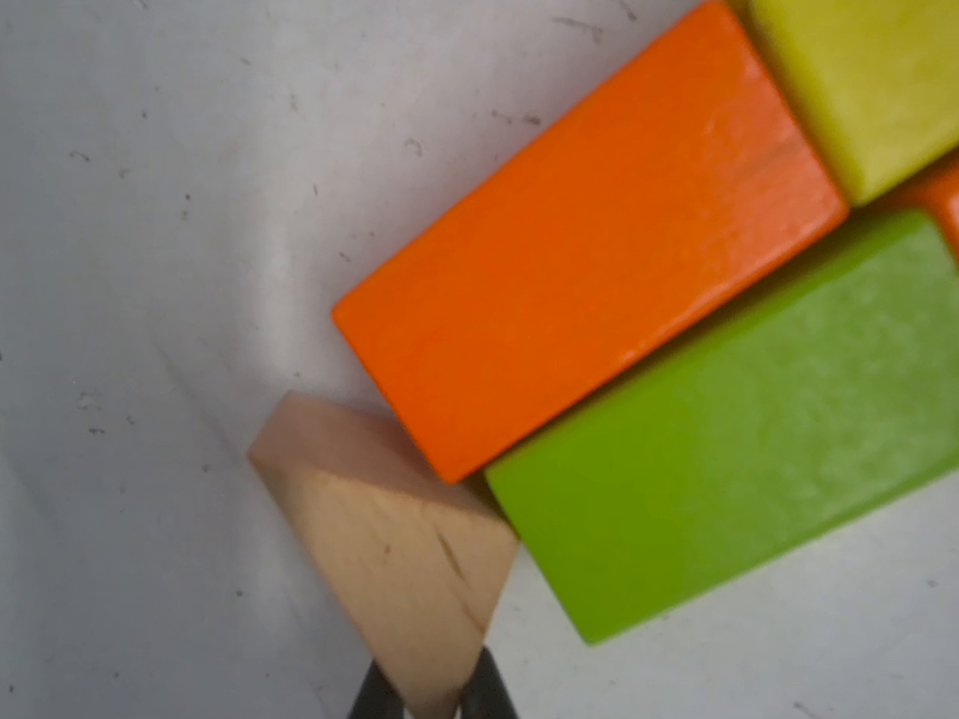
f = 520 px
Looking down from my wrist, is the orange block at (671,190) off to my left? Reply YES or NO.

NO.

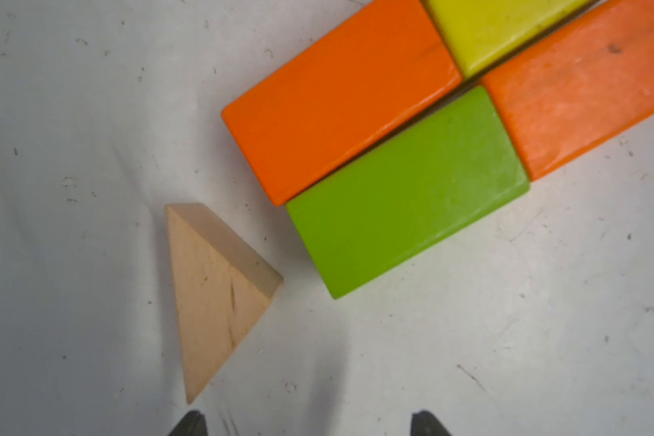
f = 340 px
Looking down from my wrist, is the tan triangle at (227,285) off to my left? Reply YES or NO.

YES.

